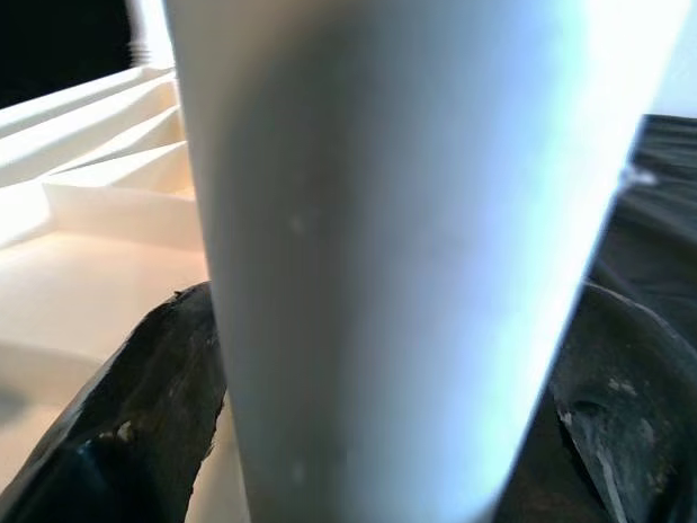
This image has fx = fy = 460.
So how far away from us is pixel [642, 427] in this picture?
Answer:
approx. 65 mm
Next, the distance between pixel [653, 436] and pixel [516, 435].
Answer:
approx. 18 mm
Pixel [208, 344] is how far from the camera?
Answer:
approx. 72 mm
How far off is pixel [199, 370] from whoever took this picture?
Answer:
approx. 71 mm
Range to pixel [631, 382]?
Answer:
approx. 66 mm
Tell me the distance from the viewpoint to pixel [653, 436].
Answer:
approx. 63 mm
Range to pixel [578, 478]?
Answer:
approx. 72 mm
From the camera's point of view, is pixel [516, 435] more than 150 mm away?
Answer:
nope
